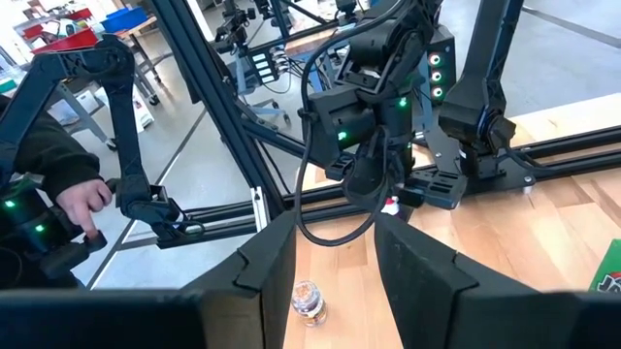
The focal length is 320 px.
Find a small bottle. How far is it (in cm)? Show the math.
Pixel: (307, 300)
Edge pixels: (298, 283), (319, 324)
Size in the image = √((319 - 298)² + (324 - 283)²) = 46 px
True size ≈ 6.4 cm
Depth = focal length × true size / size in the image = 320 × 6.4 / 46 = 44.5 cm
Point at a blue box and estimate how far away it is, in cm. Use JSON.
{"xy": [126, 18], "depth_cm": 422.8}
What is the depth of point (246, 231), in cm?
61.3
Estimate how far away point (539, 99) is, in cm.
199.4
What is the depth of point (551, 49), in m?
2.41
